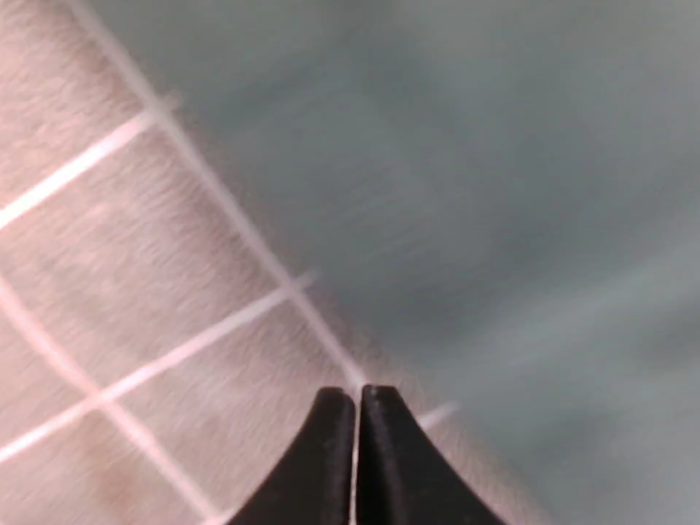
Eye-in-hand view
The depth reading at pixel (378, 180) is 0.114 meters.
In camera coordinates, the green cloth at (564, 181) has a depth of 0.112 meters.
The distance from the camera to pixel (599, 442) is 0.132 meters.
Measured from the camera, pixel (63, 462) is 0.141 meters away.
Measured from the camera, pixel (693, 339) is 0.122 meters away.
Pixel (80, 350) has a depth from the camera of 0.130 meters.
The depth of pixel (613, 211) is 0.114 meters.
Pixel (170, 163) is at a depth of 0.114 meters.
